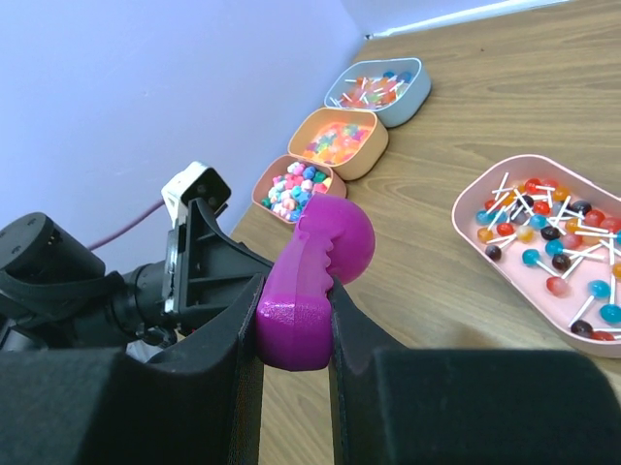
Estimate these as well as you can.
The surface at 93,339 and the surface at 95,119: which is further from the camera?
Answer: surface at 95,119
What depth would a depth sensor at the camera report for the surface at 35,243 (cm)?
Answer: 24
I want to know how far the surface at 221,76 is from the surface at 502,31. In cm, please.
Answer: 46
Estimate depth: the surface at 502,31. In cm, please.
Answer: 53
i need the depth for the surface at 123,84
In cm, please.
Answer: 61
